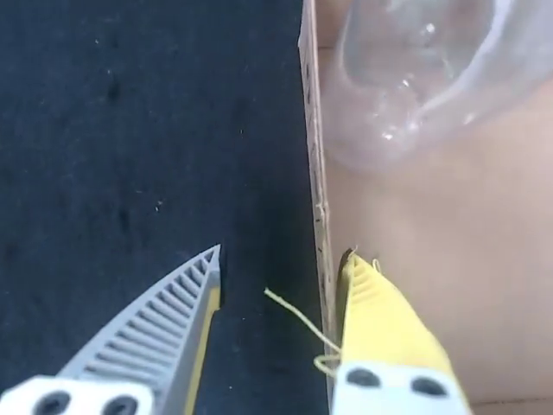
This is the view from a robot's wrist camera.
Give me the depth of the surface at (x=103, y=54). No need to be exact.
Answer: The camera sees the surface at (x=103, y=54) at a depth of 6 inches.
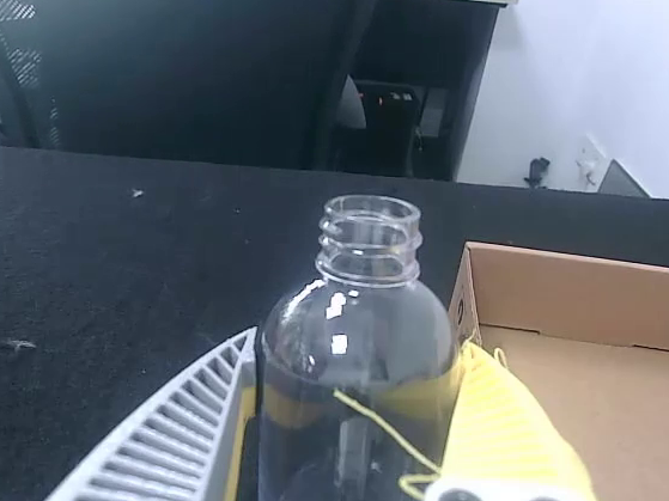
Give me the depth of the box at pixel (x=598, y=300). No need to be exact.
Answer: The camera sees the box at pixel (x=598, y=300) at a depth of 11 inches.
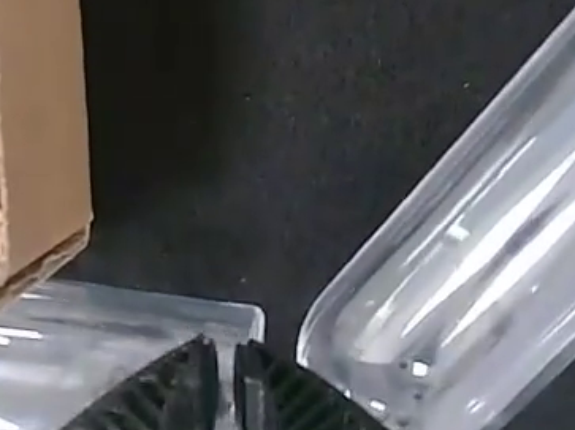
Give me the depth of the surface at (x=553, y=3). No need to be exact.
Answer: The camera sees the surface at (x=553, y=3) at a depth of 6 inches.
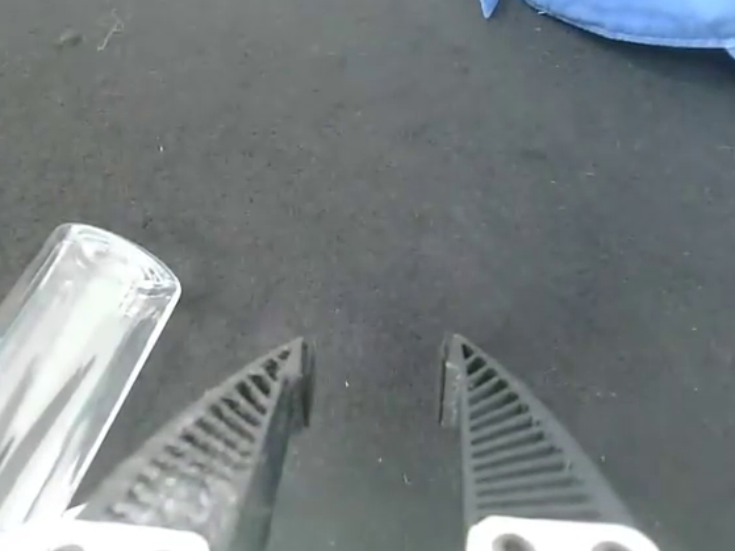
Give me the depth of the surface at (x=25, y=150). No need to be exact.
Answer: The camera sees the surface at (x=25, y=150) at a depth of 9 inches.
